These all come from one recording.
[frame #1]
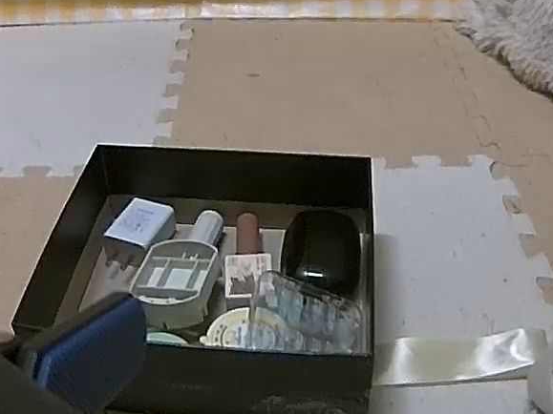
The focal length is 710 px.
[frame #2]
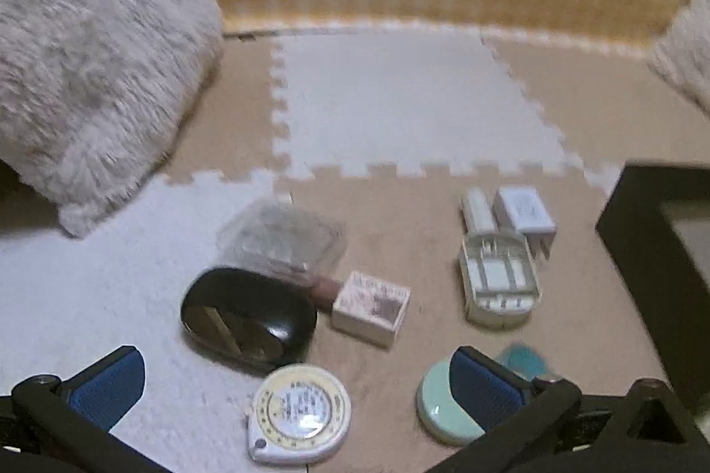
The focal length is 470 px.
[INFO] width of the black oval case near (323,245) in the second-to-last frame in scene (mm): 53
